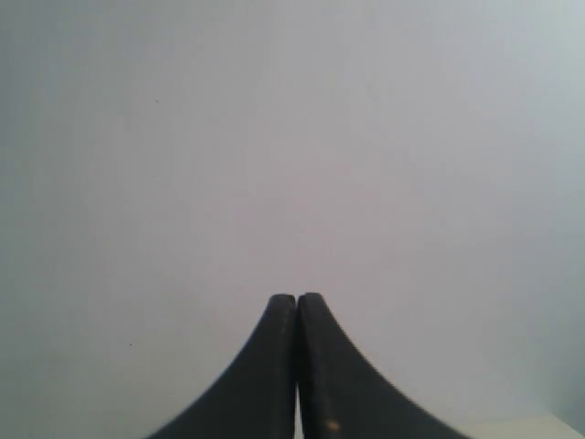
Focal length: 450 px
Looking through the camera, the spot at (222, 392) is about 7.4 centimetres away.
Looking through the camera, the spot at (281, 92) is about 67.9 centimetres away.
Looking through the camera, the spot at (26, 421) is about 67.3 centimetres away.
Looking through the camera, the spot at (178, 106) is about 67.9 centimetres away.
